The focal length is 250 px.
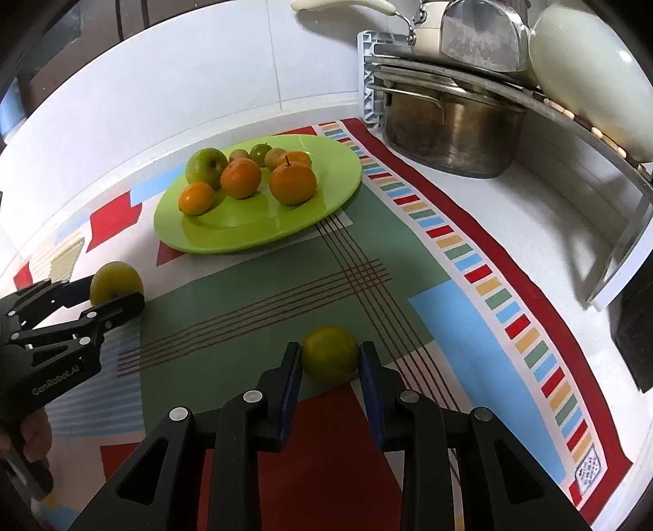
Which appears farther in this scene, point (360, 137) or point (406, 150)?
point (360, 137)

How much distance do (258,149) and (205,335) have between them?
217mm

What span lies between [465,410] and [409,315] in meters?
0.067

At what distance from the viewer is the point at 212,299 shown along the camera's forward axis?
0.535ft

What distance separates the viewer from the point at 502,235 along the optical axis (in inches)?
7.42

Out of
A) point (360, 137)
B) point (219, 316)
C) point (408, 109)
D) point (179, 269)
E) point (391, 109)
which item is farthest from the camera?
point (360, 137)

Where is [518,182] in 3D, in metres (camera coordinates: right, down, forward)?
(0.258, -0.134, 0.253)

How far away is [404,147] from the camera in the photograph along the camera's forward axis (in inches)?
10.62

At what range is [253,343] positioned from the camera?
142 mm

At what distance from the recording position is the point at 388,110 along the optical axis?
25.7cm

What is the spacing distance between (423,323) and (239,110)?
0.355m

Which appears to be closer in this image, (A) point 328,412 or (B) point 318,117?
(A) point 328,412

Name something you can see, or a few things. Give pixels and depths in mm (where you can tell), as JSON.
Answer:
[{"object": "white kettle", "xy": [591, 69]}, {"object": "metal rack", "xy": [449, 69]}, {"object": "small yellow-green fruit", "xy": [329, 353], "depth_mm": 110}, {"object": "steel pot", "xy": [449, 130], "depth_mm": 214}]

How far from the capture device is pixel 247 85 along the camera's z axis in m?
0.258

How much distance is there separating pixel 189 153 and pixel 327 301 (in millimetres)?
302

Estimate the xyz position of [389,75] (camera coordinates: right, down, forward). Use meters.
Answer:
(0.066, -0.227, 0.204)

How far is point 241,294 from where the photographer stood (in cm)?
16.4

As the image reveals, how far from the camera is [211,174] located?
0.730 ft
